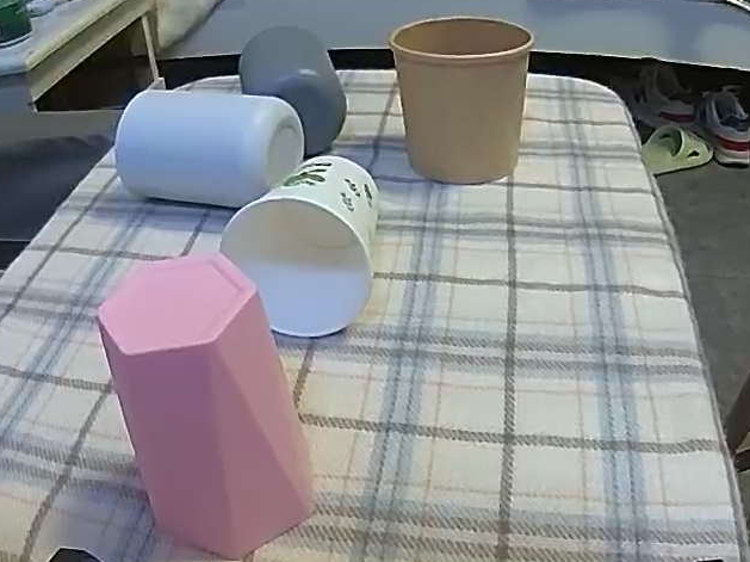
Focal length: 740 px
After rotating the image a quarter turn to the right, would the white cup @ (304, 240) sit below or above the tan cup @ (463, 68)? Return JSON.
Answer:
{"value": "above"}
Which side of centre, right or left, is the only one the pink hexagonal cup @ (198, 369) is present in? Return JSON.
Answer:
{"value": "left"}
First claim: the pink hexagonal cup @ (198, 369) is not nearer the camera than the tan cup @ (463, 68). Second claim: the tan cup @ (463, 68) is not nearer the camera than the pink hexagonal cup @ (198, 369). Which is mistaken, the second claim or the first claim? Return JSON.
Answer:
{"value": "the first claim"}
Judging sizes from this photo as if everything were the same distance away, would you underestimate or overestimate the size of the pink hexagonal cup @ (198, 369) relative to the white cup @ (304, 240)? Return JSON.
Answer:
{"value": "overestimate"}
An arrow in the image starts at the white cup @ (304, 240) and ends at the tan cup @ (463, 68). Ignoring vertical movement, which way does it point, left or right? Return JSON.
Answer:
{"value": "right"}
